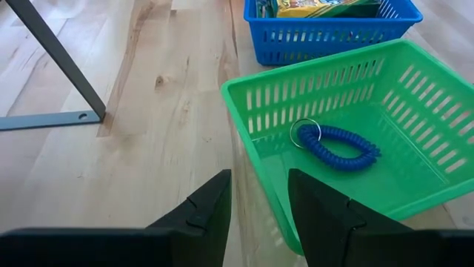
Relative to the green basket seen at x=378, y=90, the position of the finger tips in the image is lower.
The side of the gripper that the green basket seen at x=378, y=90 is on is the right.
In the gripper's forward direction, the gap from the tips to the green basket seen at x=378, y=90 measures 105 millimeters.
